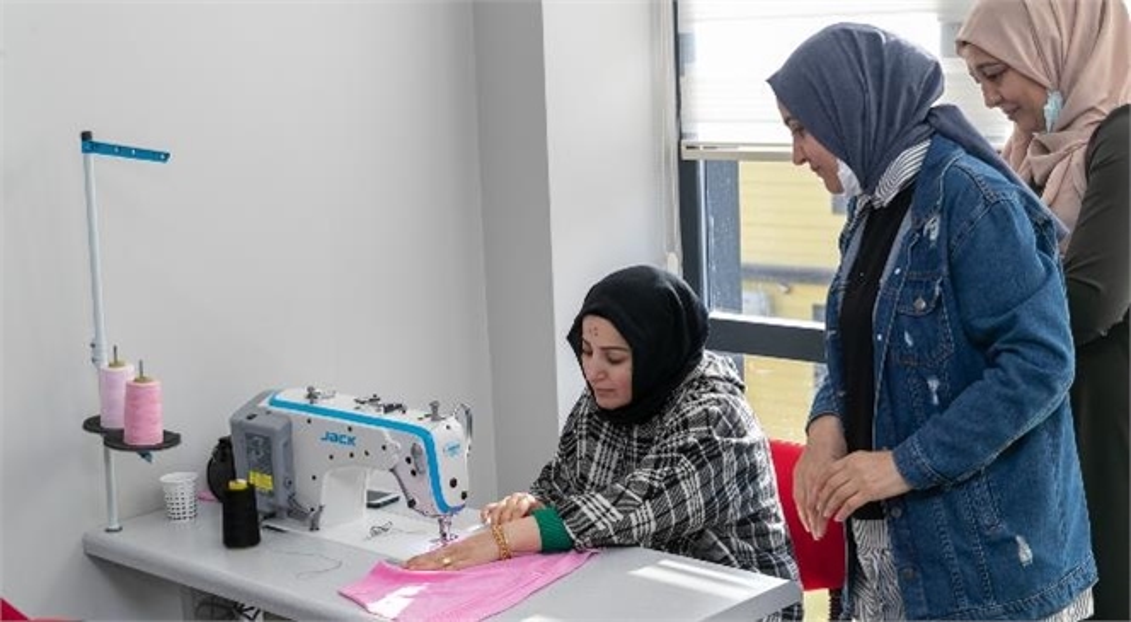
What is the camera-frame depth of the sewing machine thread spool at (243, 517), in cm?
263.7
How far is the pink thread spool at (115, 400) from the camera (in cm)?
269.9
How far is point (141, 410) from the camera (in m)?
2.67
